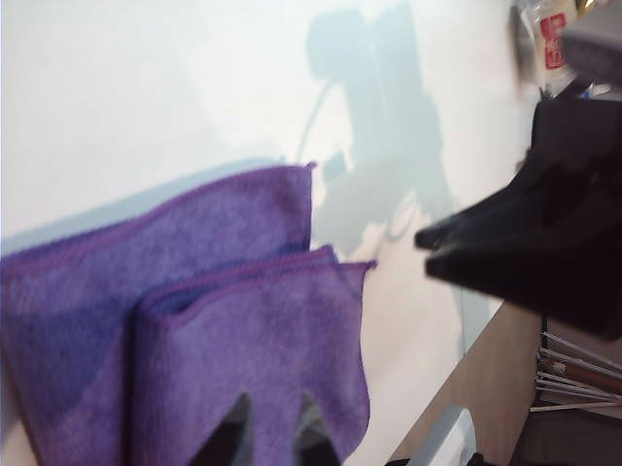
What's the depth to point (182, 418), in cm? 16.4
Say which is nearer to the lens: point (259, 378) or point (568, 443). point (259, 378)
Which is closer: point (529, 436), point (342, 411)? point (342, 411)
